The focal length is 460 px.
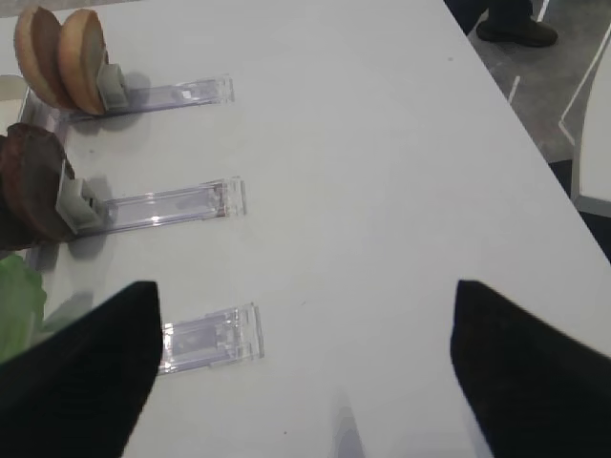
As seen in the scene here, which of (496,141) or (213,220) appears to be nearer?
(213,220)

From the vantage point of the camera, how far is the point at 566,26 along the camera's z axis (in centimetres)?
193.7

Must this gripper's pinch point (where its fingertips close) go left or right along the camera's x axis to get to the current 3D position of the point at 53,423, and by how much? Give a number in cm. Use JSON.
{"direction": "left", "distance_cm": 3.9}

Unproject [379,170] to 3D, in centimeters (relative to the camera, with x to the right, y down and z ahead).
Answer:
(6.4, -4.0, 42.1)

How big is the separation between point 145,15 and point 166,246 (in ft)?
1.146

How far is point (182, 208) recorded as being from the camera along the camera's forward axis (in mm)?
403

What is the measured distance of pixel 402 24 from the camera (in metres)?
0.554

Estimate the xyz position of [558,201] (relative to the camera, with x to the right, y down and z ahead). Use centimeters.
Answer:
(21.0, -1.1, 39.4)

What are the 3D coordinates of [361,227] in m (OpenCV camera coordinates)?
(0.044, 0.011, 0.385)

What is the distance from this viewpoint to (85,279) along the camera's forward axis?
0.367 meters

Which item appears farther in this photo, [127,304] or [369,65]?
[369,65]

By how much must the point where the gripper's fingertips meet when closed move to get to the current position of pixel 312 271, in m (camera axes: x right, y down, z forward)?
(0.004, 0.019, 0.240)

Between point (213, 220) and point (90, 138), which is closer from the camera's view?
point (213, 220)

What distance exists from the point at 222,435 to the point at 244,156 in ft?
0.787

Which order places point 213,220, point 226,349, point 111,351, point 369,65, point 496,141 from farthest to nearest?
point 369,65 → point 496,141 → point 213,220 → point 226,349 → point 111,351

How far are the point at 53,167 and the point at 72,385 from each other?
0.324m

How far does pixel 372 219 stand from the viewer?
15.30 inches

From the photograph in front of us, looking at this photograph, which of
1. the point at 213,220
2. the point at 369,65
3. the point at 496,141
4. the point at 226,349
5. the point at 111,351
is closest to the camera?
the point at 111,351

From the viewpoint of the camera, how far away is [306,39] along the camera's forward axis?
542mm

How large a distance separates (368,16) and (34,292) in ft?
1.515

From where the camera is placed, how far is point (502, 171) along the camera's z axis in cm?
41.5

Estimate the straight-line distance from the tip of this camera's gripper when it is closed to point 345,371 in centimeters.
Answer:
21.1

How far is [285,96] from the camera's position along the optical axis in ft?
1.585

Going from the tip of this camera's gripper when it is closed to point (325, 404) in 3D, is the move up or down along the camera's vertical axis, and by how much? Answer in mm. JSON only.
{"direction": "down", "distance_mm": 98}

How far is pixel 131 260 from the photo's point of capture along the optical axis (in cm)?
37.5

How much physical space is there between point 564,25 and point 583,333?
2.029 metres
